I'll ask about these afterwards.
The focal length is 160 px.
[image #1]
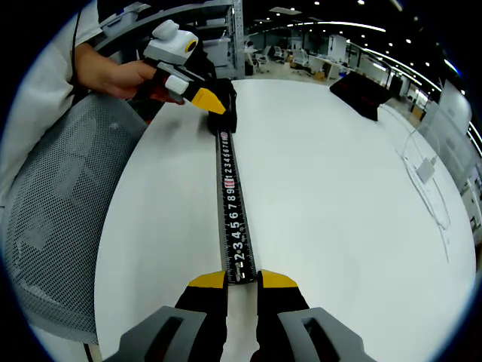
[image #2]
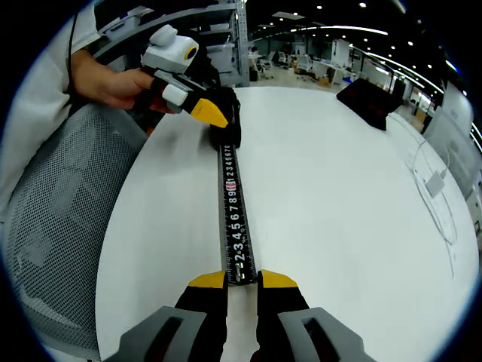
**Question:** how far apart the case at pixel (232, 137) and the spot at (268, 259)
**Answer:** 0.173 m

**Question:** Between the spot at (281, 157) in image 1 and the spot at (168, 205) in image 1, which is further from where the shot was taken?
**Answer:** The spot at (281, 157) in image 1

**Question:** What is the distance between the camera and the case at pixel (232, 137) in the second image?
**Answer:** 0.226 m

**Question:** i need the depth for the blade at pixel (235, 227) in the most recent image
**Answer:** 0.138 m

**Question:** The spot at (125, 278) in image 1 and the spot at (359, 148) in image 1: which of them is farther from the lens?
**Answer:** The spot at (359, 148) in image 1

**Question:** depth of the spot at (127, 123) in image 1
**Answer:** 0.267 m

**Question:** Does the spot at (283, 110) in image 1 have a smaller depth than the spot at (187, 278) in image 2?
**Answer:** No

